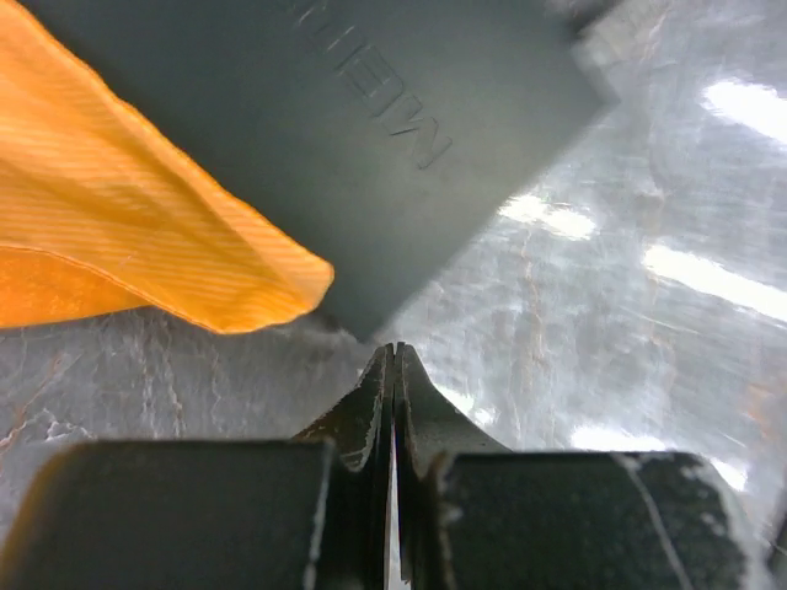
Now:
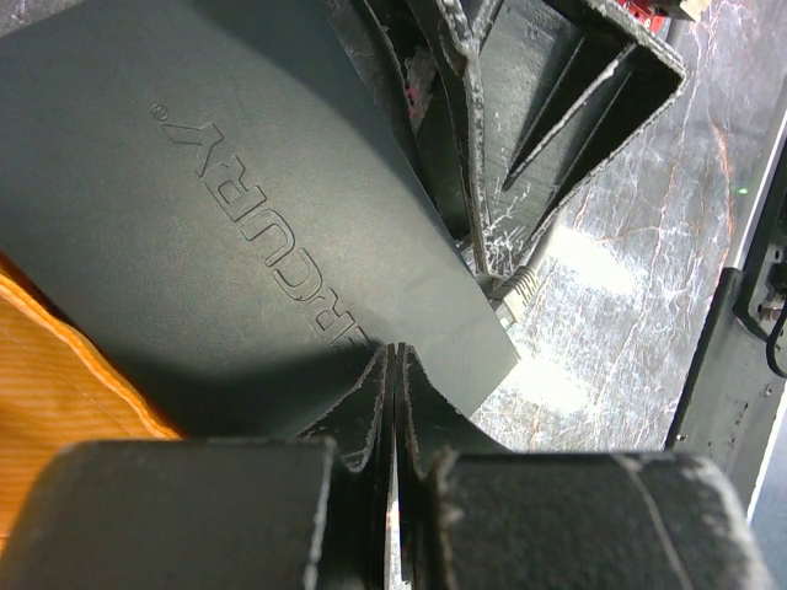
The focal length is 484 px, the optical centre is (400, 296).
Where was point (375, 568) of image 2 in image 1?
on the gripper
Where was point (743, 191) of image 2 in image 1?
out of view
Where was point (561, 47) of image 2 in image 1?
out of view
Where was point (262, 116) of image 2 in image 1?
out of view
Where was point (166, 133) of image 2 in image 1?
out of view
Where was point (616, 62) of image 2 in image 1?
out of view
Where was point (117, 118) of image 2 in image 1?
out of view
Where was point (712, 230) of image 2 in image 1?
out of view
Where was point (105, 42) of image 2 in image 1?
out of view
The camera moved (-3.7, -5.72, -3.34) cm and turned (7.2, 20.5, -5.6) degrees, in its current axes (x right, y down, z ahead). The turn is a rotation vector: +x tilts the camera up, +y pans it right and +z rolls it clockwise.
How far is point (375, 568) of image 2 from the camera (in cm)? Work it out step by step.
In image 1: it moves with the camera, so can't triangulate
Depth by eye ≈ 7.1 cm
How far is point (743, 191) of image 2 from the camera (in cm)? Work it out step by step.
In image 1: out of view, so can't triangulate
Depth by eye ≈ 31.3 cm
